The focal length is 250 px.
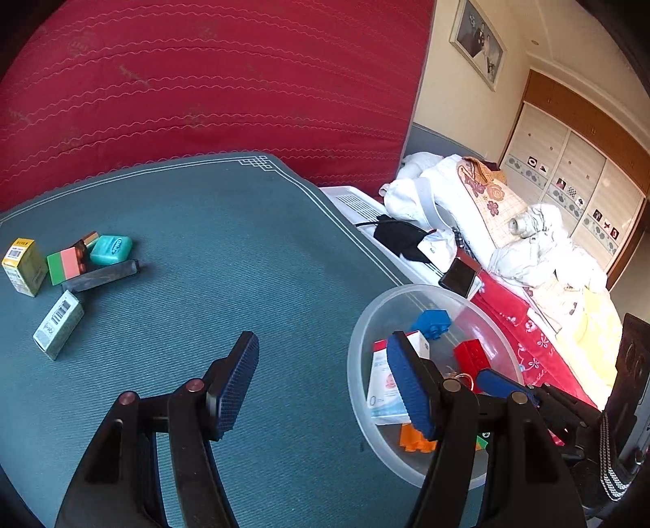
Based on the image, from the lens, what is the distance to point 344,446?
0.162 meters

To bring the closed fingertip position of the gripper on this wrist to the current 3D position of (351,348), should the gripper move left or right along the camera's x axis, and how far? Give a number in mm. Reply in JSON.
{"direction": "right", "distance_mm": 25}

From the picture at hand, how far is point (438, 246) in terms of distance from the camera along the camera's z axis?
0.537 metres

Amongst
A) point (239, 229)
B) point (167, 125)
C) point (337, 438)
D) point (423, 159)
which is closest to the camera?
point (337, 438)

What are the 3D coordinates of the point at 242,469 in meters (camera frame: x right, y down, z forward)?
(-0.055, 0.140, 0.131)

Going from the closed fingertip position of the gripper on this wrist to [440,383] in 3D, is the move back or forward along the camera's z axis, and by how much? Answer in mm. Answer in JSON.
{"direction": "back", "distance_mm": 54}

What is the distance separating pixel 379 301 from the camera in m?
0.235

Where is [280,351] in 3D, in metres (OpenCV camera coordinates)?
(-0.035, 0.069, 0.212)

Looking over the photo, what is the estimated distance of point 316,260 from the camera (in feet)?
1.025

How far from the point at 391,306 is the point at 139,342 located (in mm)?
243

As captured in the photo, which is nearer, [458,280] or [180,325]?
[180,325]

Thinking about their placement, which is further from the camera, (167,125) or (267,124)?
(267,124)

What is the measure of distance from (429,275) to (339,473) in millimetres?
471

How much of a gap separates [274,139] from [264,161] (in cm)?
17.5

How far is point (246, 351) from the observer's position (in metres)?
0.100

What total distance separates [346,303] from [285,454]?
17.0cm

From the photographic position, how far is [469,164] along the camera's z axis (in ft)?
3.514

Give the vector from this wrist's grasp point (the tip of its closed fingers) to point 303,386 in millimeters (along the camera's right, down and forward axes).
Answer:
(-14, 60, 63)

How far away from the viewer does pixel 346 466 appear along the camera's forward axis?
0.150 m

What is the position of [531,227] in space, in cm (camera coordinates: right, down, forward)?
(97.5, -20.9, 83.6)

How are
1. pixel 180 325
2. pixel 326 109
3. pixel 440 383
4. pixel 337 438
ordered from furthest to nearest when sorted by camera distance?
pixel 326 109 → pixel 180 325 → pixel 337 438 → pixel 440 383

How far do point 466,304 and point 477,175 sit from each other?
1.139 metres

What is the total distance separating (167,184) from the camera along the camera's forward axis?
1.161 ft

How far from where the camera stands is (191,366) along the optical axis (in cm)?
17.6

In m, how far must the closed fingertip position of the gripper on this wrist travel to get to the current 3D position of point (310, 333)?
0.106

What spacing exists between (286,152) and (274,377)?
25.97 inches

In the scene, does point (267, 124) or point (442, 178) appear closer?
point (267, 124)
